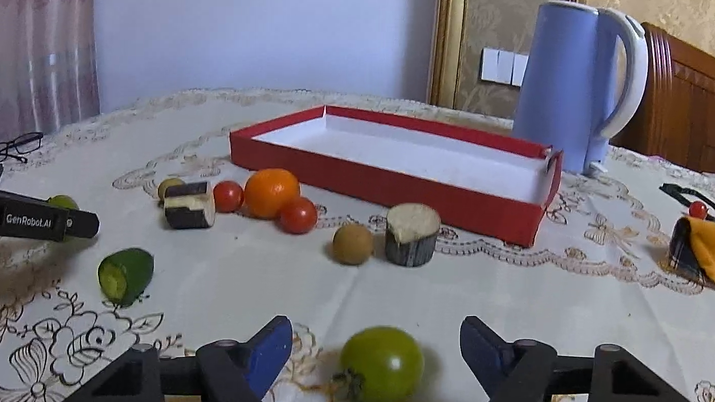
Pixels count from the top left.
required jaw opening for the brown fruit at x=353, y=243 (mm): 26
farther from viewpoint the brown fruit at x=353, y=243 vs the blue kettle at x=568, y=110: blue kettle
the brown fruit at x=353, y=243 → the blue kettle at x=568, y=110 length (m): 0.369
